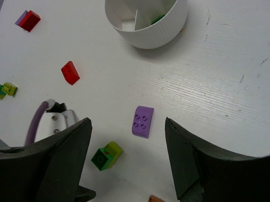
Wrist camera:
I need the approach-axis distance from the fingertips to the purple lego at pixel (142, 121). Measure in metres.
0.097 m
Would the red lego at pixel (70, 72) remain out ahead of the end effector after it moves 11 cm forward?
yes
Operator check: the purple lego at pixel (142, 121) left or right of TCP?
right
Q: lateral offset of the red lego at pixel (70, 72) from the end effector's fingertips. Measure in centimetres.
16.6 cm left
